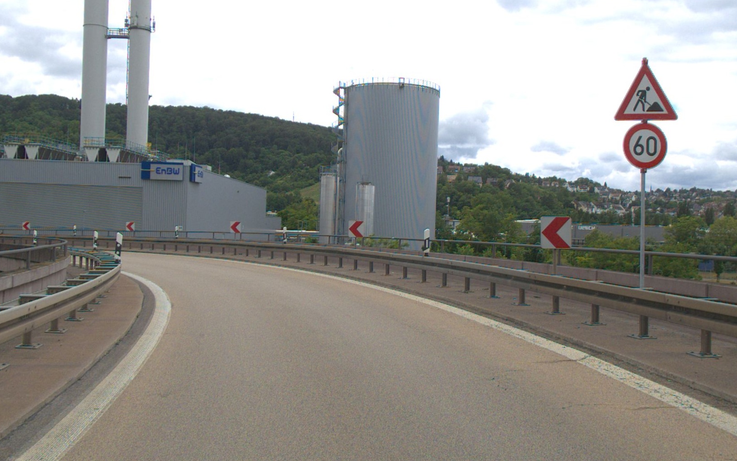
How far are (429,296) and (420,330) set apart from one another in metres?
4.98

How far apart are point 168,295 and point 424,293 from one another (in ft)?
20.0

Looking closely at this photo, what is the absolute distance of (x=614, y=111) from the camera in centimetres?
985

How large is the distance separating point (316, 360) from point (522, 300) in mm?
6030

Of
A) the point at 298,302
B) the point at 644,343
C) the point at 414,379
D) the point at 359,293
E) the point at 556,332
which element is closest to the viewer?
the point at 414,379

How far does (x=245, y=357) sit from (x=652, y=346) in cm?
490

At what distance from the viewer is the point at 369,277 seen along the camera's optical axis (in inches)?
820

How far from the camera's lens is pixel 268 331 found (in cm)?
1097

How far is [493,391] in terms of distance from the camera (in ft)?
22.6

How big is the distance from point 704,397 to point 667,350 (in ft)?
6.76

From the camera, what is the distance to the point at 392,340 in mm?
10085

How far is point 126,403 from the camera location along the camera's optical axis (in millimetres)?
6533

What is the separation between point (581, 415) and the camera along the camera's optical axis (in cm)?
604

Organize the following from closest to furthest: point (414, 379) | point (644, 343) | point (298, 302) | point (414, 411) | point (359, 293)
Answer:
point (414, 411) → point (414, 379) → point (644, 343) → point (298, 302) → point (359, 293)

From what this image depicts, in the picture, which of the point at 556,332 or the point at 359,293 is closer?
the point at 556,332

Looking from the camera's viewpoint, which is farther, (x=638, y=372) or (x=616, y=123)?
(x=616, y=123)

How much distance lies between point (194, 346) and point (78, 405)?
10.7ft

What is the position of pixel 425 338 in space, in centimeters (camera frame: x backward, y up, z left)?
(-1017, -143, -78)

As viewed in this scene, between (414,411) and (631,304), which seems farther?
(631,304)

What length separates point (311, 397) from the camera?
6.76m

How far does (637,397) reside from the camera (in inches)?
261

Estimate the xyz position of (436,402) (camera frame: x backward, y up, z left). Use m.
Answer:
(-6.46, -1.44, -0.60)

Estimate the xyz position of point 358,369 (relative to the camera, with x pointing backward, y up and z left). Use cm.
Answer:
(-802, -145, 11)
